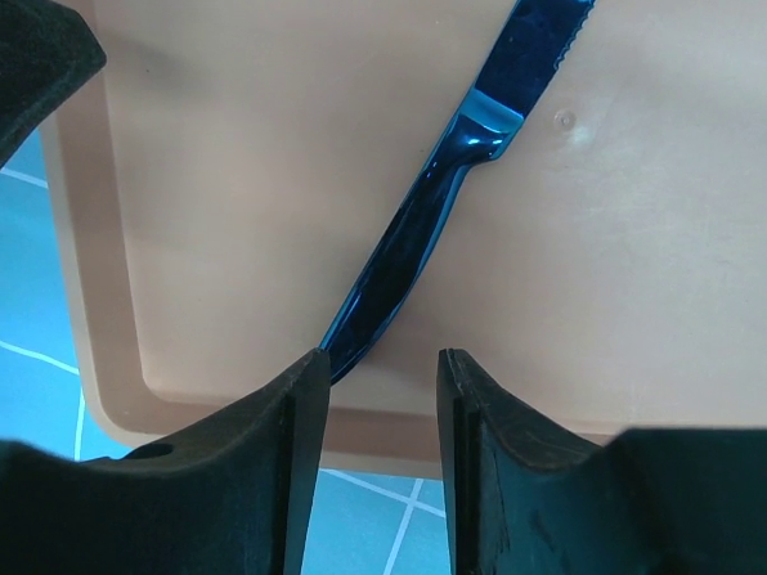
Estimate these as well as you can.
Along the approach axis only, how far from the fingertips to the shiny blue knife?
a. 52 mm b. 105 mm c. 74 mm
c

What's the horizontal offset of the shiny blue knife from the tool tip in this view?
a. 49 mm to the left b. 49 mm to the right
b

